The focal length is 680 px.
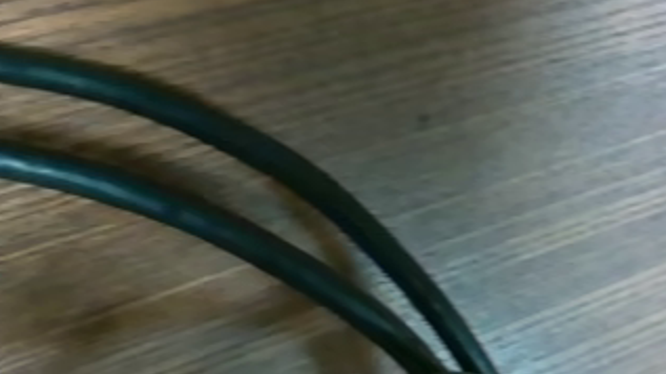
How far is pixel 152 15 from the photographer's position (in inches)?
4.18

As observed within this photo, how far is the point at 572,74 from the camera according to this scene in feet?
0.503

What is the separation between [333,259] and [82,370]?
0.166ft

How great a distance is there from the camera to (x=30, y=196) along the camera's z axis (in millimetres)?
101

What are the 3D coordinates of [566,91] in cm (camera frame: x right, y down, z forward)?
(4.7, -2.0, 15.4)

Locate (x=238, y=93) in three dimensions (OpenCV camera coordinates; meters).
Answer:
(-0.016, -0.016, 0.116)

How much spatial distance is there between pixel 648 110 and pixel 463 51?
54 mm

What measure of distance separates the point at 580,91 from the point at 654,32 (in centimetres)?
2.2

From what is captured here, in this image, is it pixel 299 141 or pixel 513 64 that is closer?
pixel 299 141

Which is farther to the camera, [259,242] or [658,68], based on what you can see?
[658,68]

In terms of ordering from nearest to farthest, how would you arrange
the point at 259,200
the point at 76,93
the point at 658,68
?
the point at 76,93 < the point at 259,200 < the point at 658,68

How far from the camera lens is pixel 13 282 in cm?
10.2

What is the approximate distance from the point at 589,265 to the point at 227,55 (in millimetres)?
101

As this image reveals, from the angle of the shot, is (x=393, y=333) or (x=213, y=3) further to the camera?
(x=393, y=333)

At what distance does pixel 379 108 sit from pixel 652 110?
7.2 cm

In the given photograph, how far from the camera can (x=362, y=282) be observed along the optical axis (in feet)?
0.450

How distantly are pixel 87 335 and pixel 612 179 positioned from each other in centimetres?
12.0

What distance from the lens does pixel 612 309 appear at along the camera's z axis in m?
0.176

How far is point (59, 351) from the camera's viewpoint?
0.356 ft

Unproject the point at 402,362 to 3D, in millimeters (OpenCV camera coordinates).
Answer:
(13, 34, 134)

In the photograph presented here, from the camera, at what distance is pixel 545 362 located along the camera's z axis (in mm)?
169

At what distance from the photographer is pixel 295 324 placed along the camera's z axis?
131 millimetres

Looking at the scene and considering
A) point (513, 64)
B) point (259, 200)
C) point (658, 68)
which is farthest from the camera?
point (658, 68)
